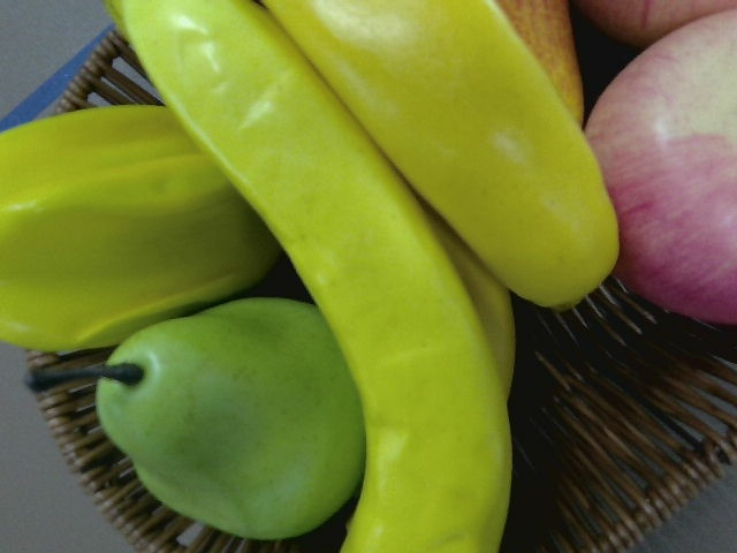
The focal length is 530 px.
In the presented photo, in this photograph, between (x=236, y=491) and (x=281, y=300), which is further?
(x=281, y=300)

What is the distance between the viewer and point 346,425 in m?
0.137

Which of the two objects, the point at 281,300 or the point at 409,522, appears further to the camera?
the point at 281,300

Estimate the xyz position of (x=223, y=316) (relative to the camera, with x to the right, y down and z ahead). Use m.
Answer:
(-0.037, 0.011, 0.136)

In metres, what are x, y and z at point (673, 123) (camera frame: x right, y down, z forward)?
(0.074, -0.037, 0.128)

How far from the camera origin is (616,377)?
183 mm

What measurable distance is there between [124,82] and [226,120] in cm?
9.8

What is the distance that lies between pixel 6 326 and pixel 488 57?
13.4cm

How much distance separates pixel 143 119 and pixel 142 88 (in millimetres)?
56

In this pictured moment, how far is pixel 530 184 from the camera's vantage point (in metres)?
0.120

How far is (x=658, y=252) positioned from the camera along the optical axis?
134 mm

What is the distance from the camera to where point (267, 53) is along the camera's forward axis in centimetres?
12.2

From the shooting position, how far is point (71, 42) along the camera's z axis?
0.237 m

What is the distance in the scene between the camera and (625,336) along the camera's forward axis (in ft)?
0.618

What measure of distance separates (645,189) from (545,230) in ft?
0.100

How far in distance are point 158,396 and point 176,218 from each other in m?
0.048

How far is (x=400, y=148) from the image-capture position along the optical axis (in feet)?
0.398

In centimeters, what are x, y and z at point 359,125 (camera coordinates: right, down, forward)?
(-0.2, -3.5, 12.4)

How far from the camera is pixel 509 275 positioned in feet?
0.445
